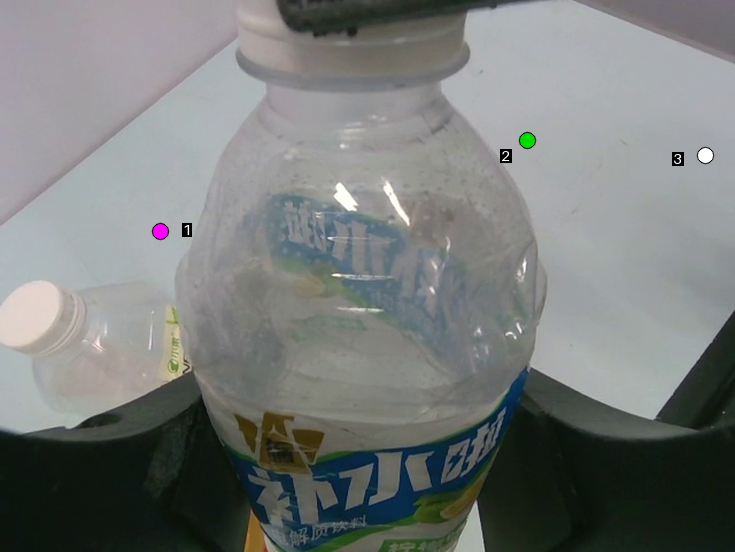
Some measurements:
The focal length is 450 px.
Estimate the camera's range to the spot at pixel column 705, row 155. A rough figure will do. 464 millimeters.
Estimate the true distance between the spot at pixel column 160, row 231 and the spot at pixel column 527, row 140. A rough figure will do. 439 millimeters.
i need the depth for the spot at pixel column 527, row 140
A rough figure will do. 503 millimeters.
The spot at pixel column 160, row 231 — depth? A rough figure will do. 531 millimeters.
